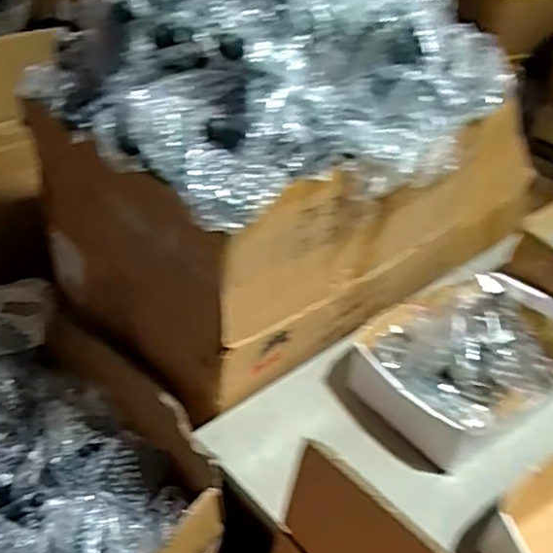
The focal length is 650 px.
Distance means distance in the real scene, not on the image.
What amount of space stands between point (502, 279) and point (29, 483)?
2.119 ft

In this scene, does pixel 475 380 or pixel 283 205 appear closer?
pixel 283 205

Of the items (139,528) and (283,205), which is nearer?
(283,205)

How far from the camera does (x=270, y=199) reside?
0.601m

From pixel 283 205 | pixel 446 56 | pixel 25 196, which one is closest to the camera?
pixel 283 205

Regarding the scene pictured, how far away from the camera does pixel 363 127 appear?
26.17 inches

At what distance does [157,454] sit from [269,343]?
0.680 ft

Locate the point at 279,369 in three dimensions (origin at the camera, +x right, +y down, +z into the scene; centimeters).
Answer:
(0.0, 11.6, 78.3)

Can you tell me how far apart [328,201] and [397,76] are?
0.133 meters

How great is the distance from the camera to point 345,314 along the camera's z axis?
851 mm

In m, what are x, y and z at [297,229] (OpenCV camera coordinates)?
(0.018, -0.044, 0.680)

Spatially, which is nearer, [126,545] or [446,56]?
[126,545]

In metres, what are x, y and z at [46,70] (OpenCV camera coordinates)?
(-0.251, -0.218, 0.701)

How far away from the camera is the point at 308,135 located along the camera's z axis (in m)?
0.643

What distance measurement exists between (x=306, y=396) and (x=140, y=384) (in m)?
0.219

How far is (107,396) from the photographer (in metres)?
0.848

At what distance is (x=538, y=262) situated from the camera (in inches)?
33.05

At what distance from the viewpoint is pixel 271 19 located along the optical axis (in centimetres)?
61.9

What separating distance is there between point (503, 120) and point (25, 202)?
790mm

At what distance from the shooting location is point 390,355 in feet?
2.538

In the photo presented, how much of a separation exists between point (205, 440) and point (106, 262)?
0.276 m

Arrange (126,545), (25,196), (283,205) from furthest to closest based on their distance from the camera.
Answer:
(25,196) > (126,545) > (283,205)

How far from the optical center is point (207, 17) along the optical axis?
2.041 ft
